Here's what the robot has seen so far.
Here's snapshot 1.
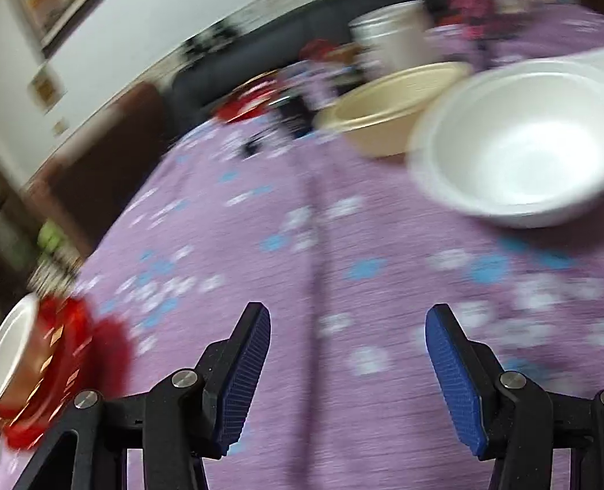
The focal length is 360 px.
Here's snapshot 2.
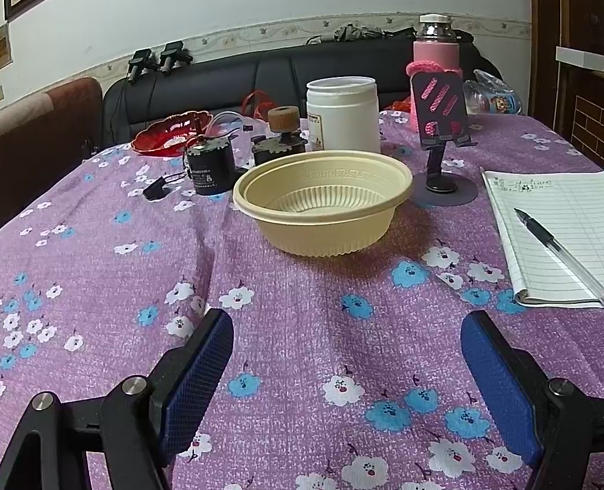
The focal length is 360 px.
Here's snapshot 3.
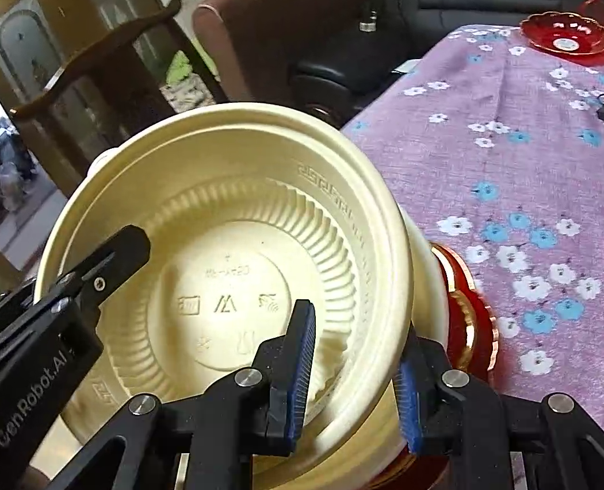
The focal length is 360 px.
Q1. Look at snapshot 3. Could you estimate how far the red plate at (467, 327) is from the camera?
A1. 14.8 centimeters

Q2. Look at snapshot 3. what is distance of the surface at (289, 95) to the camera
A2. 133.8 centimeters

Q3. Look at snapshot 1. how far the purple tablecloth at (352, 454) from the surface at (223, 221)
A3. 28.7 centimeters

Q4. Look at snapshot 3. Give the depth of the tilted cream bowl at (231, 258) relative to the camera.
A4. 16.1 centimeters

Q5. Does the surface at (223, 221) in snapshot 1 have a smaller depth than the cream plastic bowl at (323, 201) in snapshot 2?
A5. no

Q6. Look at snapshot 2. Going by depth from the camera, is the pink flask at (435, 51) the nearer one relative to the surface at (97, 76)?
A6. yes

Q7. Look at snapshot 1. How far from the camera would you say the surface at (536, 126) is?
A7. 21.8 centimeters

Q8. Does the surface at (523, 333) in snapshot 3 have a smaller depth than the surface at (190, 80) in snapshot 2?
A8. yes

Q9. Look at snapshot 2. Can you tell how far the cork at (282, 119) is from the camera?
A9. 34.7 centimeters

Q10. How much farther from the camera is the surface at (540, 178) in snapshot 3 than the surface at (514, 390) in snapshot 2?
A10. 19.3 centimeters

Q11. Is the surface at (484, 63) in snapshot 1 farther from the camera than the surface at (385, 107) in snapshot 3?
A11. no

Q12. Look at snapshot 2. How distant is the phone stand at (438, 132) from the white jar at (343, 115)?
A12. 10.5 centimeters

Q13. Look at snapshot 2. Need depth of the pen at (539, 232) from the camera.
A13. 24.3 centimeters

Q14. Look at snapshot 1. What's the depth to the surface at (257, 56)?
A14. 138.4 centimeters

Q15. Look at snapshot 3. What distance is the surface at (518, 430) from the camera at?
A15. 6.0 centimeters

